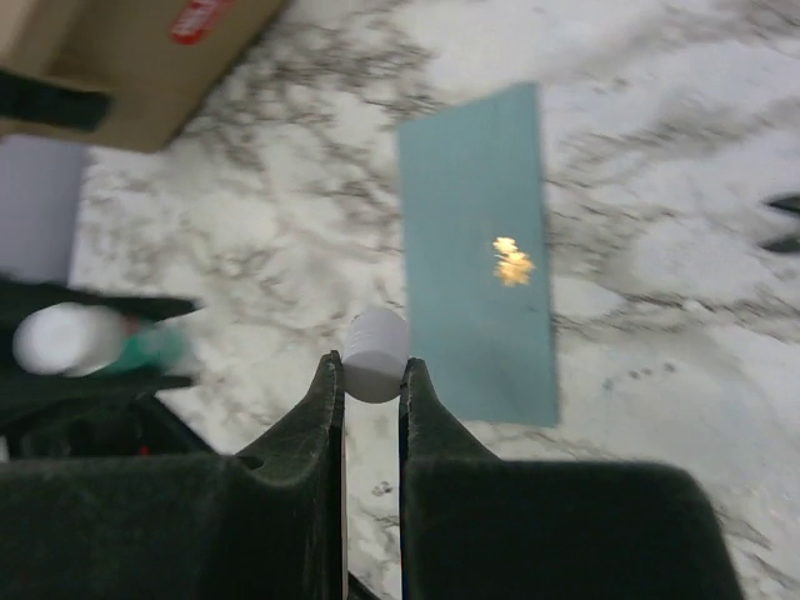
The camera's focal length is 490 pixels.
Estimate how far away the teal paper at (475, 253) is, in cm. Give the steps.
True size: about 21.8 cm
Edge pixels: (465, 105), (487, 418)
Size in the image = sqrt((487 - 465)^2 + (418 - 105)^2) = 314 px
Depth = focal length * true size / size in the image = 490 * 21.8 / 314 = 34.0 cm
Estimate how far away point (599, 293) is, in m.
0.30
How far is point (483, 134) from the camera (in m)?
0.33
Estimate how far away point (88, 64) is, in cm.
39.2
